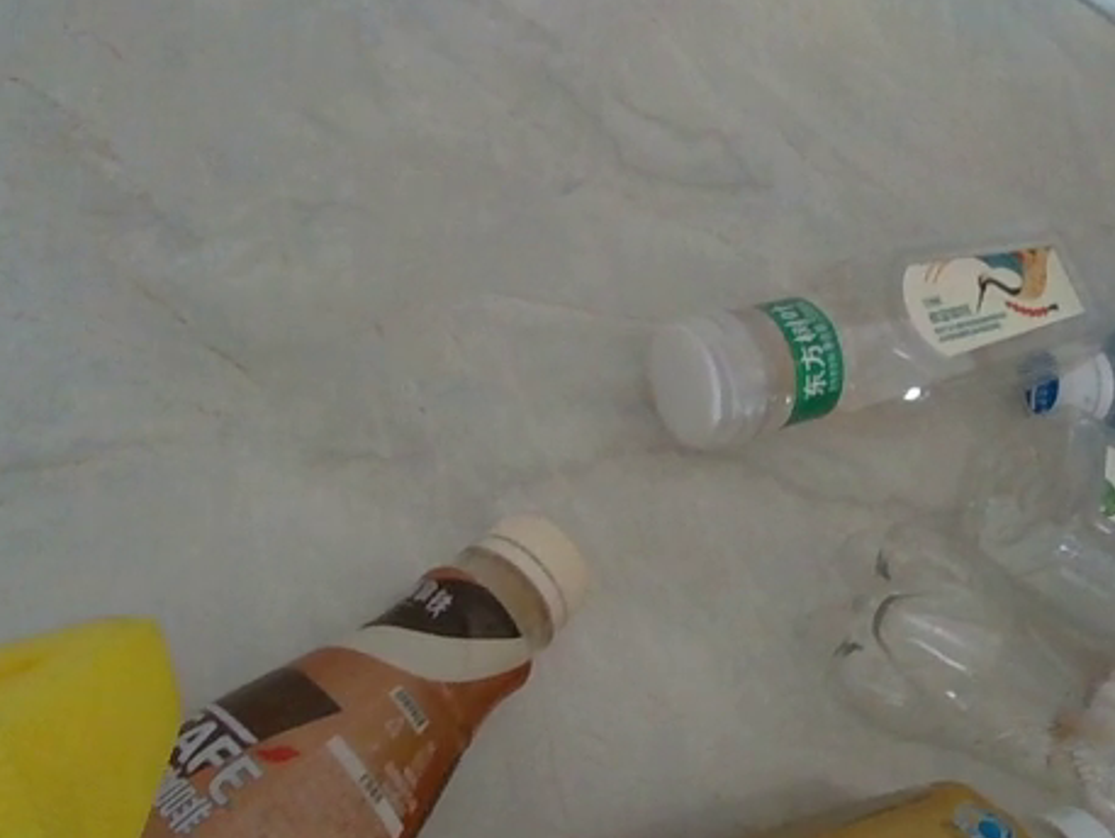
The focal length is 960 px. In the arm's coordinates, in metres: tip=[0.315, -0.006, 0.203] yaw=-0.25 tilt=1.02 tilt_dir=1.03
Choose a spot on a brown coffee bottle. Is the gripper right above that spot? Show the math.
Brown coffee bottle: at (329, 741)
Going straight down, the gripper lands at: (377, 754)
Error right in the image ~ -0.010 m
Error up in the image ~ 0.003 m
Image right, in the arm's axes = (cos(yaw), sin(yaw)) = (cos(-0.25), sin(-0.25)) = (0.969, -0.247)
Image up, in the arm's axes = (-sin(yaw), cos(yaw)) = (0.247, 0.969)
Move = error right * image right + error up * image up = -0.010 * (0.969, -0.247) + 0.003 * (0.247, 0.969) = (-0.009, 0.005) m
Goal = tip + move = (0.315, -0.006) + (-0.009, 0.005) = (0.306, -0.001) m
Length of the move = sqrt((-0.009)**2 + 0.005**2) = 0.010 m
Lined up (within 0.02 m)? 0.010 < 0.02, so yes
